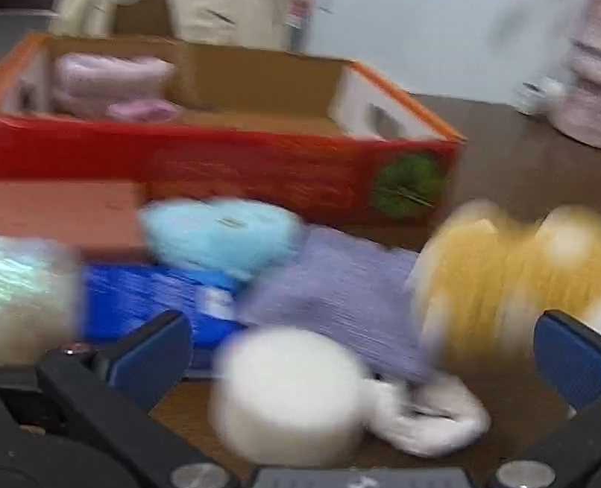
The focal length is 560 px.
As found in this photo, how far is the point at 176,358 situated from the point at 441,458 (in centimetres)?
14.8

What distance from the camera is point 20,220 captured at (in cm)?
27.2

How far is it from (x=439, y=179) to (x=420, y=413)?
0.214 metres

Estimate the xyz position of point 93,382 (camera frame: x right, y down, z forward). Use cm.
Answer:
(-3.5, 2.4, 8.8)

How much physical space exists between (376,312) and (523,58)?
2.962ft

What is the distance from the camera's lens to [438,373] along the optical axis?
0.243m

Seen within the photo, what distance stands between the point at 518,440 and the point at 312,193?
0.681 ft

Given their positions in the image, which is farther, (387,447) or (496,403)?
(496,403)

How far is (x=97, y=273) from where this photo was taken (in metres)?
0.257

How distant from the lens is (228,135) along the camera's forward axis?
33.2cm

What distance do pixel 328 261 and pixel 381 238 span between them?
112mm

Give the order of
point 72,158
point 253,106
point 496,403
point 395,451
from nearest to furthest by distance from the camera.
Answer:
point 395,451 < point 496,403 < point 72,158 < point 253,106

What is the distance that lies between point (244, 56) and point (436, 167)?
9.64 inches

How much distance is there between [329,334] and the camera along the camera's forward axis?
0.248 meters

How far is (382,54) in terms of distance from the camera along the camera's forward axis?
150.9cm

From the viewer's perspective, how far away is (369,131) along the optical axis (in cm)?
51.7

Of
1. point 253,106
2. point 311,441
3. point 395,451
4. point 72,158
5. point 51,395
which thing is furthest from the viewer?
point 253,106

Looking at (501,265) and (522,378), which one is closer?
(501,265)

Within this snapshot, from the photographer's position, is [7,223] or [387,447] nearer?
[387,447]

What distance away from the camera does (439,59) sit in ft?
4.077

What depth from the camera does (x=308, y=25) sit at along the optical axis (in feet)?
6.635

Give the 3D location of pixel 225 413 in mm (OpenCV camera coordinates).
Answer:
(-31, 68, 216)

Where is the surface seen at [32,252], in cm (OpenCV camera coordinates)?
(-11.3, 0.6, 21.5)
